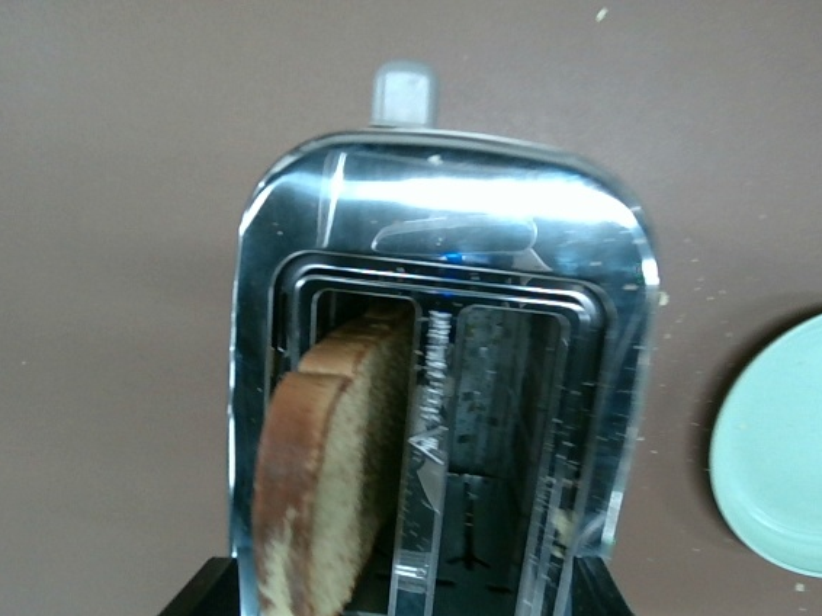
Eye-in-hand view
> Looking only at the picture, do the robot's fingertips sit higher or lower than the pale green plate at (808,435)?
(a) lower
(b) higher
a
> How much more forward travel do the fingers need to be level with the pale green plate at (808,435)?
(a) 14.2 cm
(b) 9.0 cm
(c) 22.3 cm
c
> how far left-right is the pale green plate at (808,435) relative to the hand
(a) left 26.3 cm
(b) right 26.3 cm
b
